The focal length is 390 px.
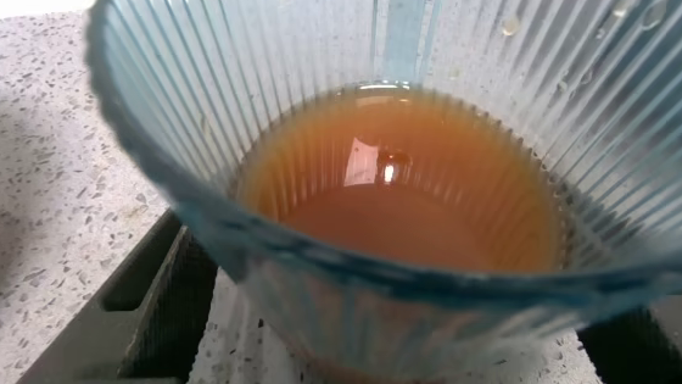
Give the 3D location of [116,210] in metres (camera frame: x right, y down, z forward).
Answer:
(-0.089, 0.007, 0.156)

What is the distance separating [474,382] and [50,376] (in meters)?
0.108

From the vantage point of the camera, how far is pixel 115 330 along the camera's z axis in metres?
0.070

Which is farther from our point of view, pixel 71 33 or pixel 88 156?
pixel 71 33

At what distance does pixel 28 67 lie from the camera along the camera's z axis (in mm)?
206

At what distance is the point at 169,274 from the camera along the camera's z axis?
81 millimetres

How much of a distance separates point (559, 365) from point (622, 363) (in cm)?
5.4

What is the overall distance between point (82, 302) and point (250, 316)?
5.8cm

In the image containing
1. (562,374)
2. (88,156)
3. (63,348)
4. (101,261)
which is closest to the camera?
(63,348)

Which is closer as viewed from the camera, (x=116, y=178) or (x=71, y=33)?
(x=116, y=178)

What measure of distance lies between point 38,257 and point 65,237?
0.011 m

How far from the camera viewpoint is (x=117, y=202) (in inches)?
6.23

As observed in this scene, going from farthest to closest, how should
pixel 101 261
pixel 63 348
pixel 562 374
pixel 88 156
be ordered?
pixel 88 156
pixel 101 261
pixel 562 374
pixel 63 348

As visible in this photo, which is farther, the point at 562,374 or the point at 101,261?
the point at 101,261

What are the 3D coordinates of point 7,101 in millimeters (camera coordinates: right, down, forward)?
(-162, -44, 192)

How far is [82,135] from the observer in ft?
0.588

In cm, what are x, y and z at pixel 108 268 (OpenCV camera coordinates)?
(-8.3, 2.8, 14.2)

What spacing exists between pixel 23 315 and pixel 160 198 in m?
0.058

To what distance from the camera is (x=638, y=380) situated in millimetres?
70

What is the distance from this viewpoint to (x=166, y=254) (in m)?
0.085

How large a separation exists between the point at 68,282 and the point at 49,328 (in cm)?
1.6

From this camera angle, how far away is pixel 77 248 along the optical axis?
0.147 metres

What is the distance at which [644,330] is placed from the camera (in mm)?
70
